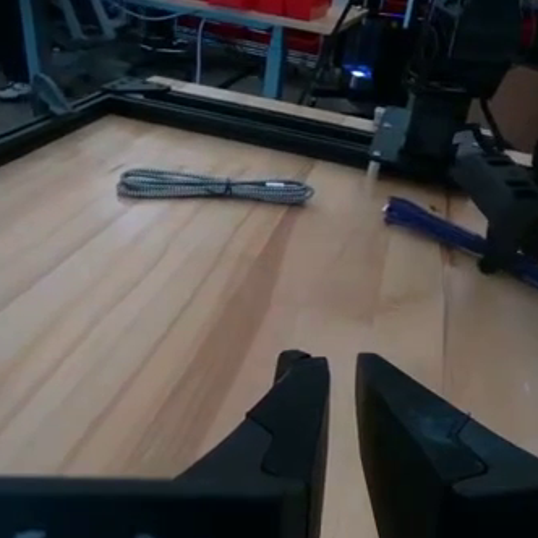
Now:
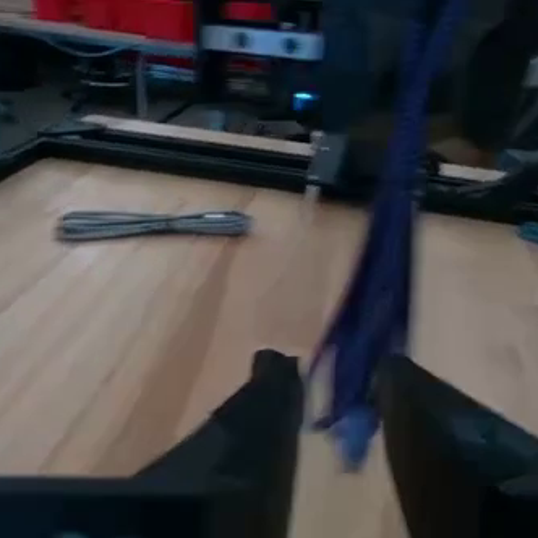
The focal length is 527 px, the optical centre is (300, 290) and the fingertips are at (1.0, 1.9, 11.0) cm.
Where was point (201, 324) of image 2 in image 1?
[258, 291]
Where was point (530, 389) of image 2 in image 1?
out of view
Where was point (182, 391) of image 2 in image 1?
[236, 356]
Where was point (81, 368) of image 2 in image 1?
[139, 323]
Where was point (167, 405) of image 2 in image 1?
[222, 369]
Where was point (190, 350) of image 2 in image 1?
[246, 316]
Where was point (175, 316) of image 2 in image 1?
[233, 281]
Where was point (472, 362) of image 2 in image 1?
[526, 353]
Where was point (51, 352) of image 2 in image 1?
[110, 305]
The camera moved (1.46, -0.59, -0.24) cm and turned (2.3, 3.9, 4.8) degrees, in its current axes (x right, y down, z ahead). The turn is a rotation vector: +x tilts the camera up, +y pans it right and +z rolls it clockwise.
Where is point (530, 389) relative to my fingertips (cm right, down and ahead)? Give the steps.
In image 1: out of view, so can't triangulate
Depth ~ 32.9 cm
Right of the camera ~ 14.5 cm
Down from the camera ~ 6.3 cm
From the fingertips = (right, down, depth) - fingertips = (14.5, 6.3, 32.9) - (1.0, 1.9, 11.0) = (13.5, 4.4, 21.9) cm
If I closed now, would that point be between the fingertips? no
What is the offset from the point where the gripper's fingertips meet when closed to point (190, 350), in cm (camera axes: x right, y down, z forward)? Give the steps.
In image 1: (246, 316)
Lens distortion: small
Corrected for the turn = (246, 316) rotated by (-2.3, -3.9, -4.8) degrees = (213, 344)
Parallax in x = 213 - 190 = 23 px
Pixels from centre = 213 - 300 = -87 px
Depth = (focal length * move right - pixels from centre * move ahead) / parallax = (527 * 1.46 - (-87) * (-0.24)) / 23 = (769.42 - 20.88) / 23 = 748.54 / 23 = 32.5 cm
Right of the camera = (x - centre x) * depth / focal length = (190 - 300) * 32.5 / 527 = -6.8 cm
Down from the camera = (y - centre y) * depth / focal length = (350 - 290) * 32.5 / 527 = 3.7 cm
From the fingertips = (right, down, depth) - fingertips = (-6.8, 3.7, 32.5) - (1.0, 1.9, 11.0) = (-7.8, 1.8, 21.5) cm
If I closed now, would that point be between the fingertips? no
